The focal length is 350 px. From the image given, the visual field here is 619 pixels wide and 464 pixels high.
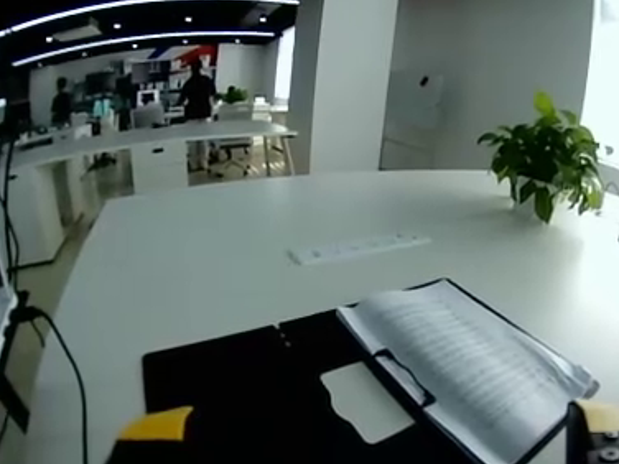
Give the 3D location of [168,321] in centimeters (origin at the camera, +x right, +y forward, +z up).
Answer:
(-20.4, 45.2, -12.1)

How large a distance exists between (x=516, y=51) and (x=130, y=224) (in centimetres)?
304.8

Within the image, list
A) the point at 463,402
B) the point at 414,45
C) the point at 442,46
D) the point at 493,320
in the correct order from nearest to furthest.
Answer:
the point at 463,402 → the point at 493,320 → the point at 442,46 → the point at 414,45

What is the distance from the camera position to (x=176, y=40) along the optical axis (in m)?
6.067

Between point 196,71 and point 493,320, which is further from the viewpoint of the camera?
point 196,71

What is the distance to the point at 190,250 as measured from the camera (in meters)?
0.656

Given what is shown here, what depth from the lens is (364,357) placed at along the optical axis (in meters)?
0.387

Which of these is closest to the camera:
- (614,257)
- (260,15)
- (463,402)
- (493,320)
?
(463,402)

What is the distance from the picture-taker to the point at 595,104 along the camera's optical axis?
1.766 metres

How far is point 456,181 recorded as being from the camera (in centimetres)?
123.8

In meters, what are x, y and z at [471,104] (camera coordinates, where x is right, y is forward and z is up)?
(1.460, 2.841, 1.231)

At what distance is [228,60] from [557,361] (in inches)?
302.54

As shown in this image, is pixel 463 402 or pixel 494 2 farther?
pixel 494 2

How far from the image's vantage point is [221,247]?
2.191ft

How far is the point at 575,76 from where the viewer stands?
1.852 meters

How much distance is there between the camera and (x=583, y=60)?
68.94 inches

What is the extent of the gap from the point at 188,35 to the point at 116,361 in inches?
289.87

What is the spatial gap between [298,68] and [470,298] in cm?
299.6

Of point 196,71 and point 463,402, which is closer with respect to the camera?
point 463,402

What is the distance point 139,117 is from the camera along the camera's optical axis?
364.8cm

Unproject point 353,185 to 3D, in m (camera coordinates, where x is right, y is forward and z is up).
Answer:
(0.138, 1.108, 0.152)

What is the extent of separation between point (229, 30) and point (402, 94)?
15.353 feet

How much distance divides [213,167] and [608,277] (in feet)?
14.461
